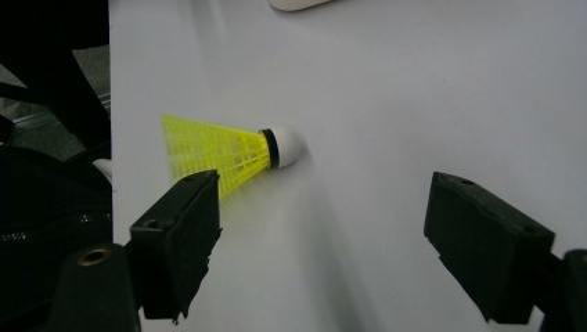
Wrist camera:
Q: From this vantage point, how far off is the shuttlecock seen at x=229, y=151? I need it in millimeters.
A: 181
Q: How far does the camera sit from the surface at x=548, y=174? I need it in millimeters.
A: 179
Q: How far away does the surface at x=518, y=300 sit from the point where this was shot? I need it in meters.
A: 0.067
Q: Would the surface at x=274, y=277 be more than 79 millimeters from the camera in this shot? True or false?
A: True
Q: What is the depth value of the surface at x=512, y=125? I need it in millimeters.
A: 198
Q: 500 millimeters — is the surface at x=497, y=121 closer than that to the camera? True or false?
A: True
